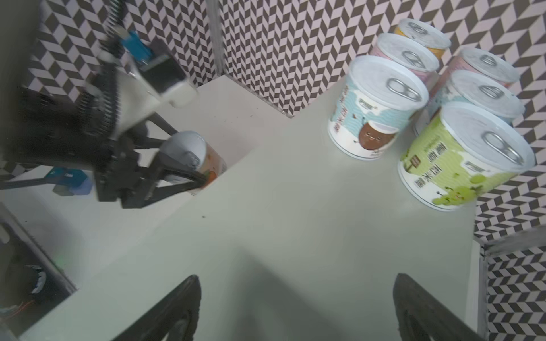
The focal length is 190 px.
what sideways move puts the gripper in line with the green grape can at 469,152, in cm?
Right by 13.5 centimeters.
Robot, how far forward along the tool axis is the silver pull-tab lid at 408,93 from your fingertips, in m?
About 0.119 meters.
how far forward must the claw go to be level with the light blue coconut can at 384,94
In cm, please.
About 11.0 centimeters.
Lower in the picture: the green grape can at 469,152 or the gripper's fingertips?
The gripper's fingertips.
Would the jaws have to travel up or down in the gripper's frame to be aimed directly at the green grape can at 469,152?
Up.
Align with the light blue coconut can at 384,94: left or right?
Right.
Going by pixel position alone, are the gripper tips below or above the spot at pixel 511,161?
Below.
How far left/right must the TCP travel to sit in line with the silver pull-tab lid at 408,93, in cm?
Right by 11.0 centimeters.
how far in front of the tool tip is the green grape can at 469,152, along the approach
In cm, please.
About 6.9 centimeters.
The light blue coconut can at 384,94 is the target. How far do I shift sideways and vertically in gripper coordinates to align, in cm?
Right by 8.4 centimeters; up by 7.4 centimeters.
